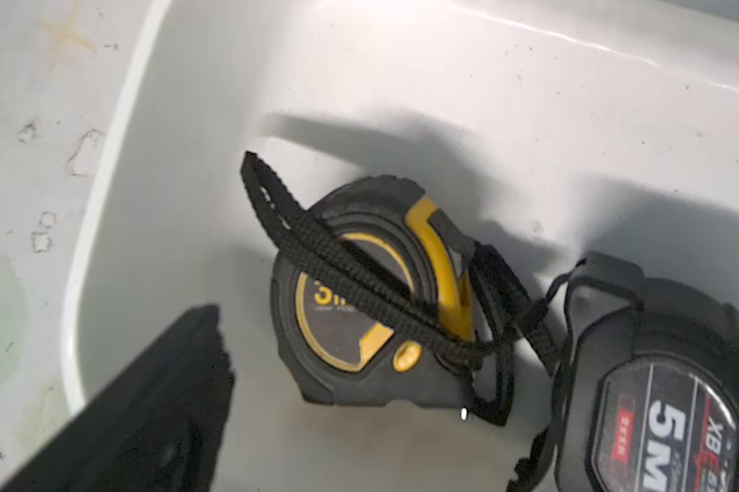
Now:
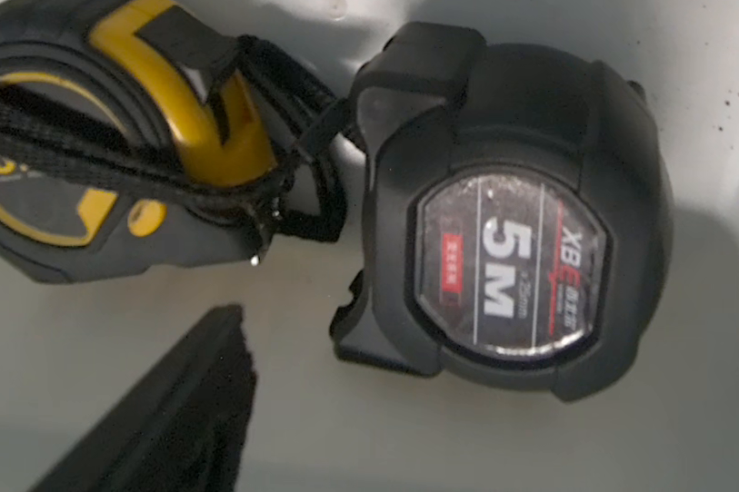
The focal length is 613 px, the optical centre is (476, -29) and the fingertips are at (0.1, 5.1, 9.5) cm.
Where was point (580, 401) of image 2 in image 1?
out of view
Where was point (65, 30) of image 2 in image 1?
[394, 210]
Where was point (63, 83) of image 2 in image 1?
[383, 246]
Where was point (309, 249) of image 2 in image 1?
[484, 424]
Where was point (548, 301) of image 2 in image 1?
[693, 483]
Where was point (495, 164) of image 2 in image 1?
[665, 356]
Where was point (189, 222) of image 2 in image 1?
[434, 366]
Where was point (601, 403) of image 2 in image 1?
out of view
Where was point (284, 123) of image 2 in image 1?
[484, 316]
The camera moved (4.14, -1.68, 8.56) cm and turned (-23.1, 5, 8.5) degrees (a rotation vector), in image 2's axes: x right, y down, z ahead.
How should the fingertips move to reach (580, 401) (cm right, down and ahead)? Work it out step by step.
Same point in image 1: out of view, so can't triangulate
Estimated depth ≈ 13.0 cm
Right of the camera ≈ 2.2 cm
Down from the camera ≈ 8.5 cm
Offset = (right, down, depth) - fingertips = (2.2, 8.5, 13.0) - (0.1, 5.1, 9.5) = (2.1, 3.4, 3.5) cm
Is that point where the fingertips would close? no
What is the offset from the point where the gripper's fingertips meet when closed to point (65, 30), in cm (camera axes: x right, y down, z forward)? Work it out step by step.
Same point in image 1: (394, 210)
Lens distortion: small
With the camera's turn undone = (394, 210) rotated by (23.1, -5, -8.5) degrees = (363, -34)
Parallax in x = 363 - 65 = 298 px
Pixels from centre = 363 - 476 = -113 px
Depth = (focal length × move right - pixels from centre × move ahead) / parallax = (613 × 4.14 - (-113) × 8.56) / 298 = (2537.82 - (-967.28)) / 298 = 3505.1 / 298 = 11.8 cm
Right of the camera = (x - centre x) × depth / focal length = (65 - 476) × 11.8 / 613 = -7.9 cm
Down from the camera = (y - centre y) × depth / focal length = (30 - (-29)) × 11.8 / 613 = 1.1 cm
Offset = (right, down, depth) - fingertips = (-7.9, 1.1, 11.8) - (0.1, 5.1, 9.5) = (-8.0, -4.0, 2.3) cm
Is that point where the fingertips would close? no
